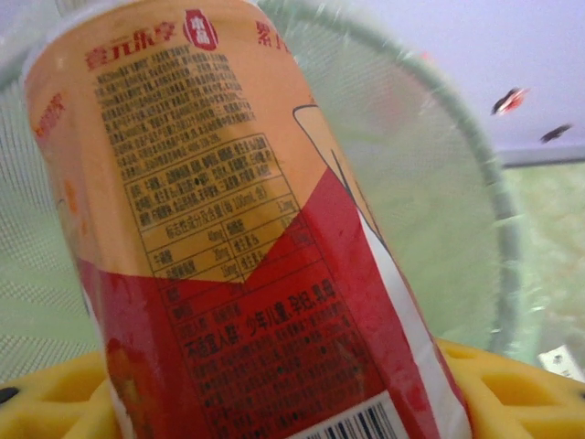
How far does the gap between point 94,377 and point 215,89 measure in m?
0.060

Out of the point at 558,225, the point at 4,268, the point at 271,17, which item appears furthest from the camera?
the point at 558,225

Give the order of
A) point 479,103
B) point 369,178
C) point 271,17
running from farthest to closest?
point 479,103 → point 369,178 → point 271,17

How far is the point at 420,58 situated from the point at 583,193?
0.484 metres

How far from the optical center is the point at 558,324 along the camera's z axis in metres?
0.438

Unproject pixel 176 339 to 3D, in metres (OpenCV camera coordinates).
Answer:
(-0.017, 0.018, 0.053)

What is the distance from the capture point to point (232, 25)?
0.070 m

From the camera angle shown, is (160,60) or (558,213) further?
(558,213)

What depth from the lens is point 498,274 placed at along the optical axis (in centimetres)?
15.2

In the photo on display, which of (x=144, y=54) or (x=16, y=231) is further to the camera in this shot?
(x=16, y=231)

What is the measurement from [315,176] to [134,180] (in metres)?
0.030

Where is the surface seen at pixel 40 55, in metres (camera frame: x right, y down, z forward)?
(-0.047, -0.031, 0.067)

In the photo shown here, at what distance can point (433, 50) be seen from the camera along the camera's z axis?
356mm

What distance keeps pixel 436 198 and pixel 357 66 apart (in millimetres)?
93

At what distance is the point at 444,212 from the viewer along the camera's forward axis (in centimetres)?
19.6

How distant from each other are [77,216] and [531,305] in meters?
0.163

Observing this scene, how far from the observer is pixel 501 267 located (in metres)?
0.153

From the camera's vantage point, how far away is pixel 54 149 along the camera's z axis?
0.213ft

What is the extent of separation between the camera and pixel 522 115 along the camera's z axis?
1.569ft

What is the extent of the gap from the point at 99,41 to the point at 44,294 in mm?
190

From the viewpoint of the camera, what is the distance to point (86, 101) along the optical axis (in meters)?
0.063

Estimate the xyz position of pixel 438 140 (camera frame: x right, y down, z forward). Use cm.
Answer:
(8.1, -4.4, 20.0)

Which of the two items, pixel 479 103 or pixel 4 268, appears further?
pixel 479 103
